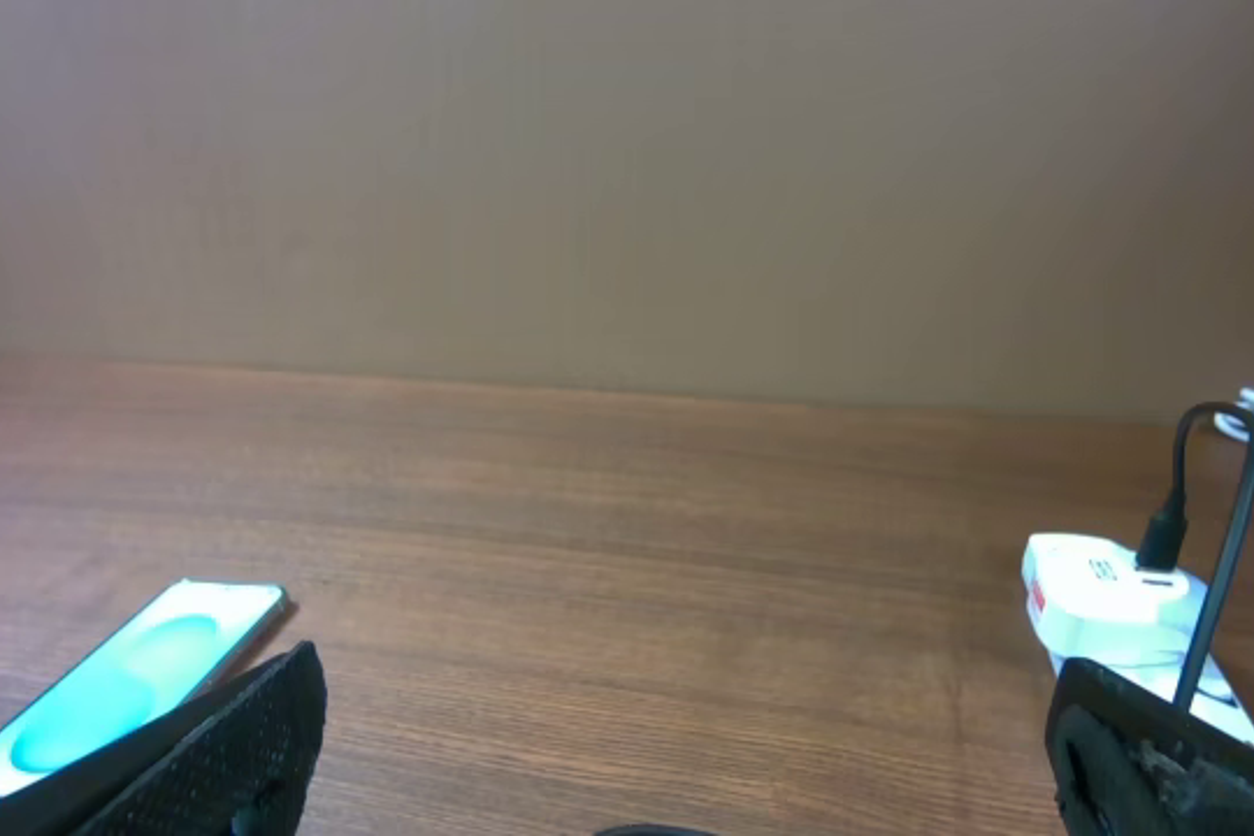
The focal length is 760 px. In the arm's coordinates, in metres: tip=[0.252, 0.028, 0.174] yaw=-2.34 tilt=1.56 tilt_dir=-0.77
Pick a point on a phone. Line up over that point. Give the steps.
Phone: pixel (170, 651)
Going straight down, the gripper lands: below the picture
Error right in the picture: about -0.245 m
Error up in the picture: about 0.201 m
Picture right, in the arm's axes = (cos(yaw), sin(yaw)) = (cos(-2.34), sin(-2.34)) = (-0.696, -0.718)
Picture up, in the arm's axes = (-sin(yaw), cos(yaw)) = (0.718, -0.696)
Move = error right * picture right + error up * picture up = -0.245 * (-0.696, -0.718) + 0.201 * (0.718, -0.696) = (0.315, 0.036) m
Goal = tip + move = (0.252, 0.028) + (0.315, 0.036) = (0.567, 0.064) m
Length of the move = sqrt(0.315^2 + 0.036^2) = 0.317 m
Lined up already (within 0.02 m)? 0.317 >= 0.02, so no
